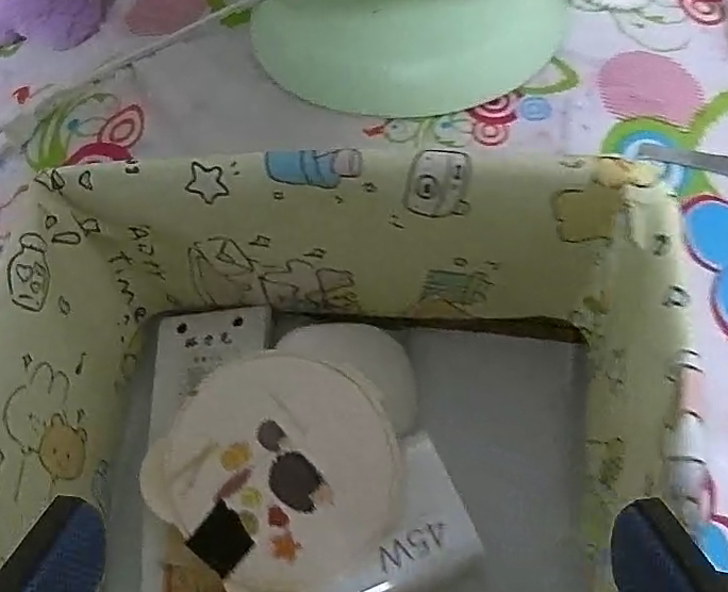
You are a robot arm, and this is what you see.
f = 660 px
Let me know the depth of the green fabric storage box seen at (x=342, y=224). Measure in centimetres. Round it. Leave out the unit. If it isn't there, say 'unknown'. 19
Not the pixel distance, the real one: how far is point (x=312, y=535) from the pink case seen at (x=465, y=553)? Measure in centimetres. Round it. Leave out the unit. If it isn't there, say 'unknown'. unknown
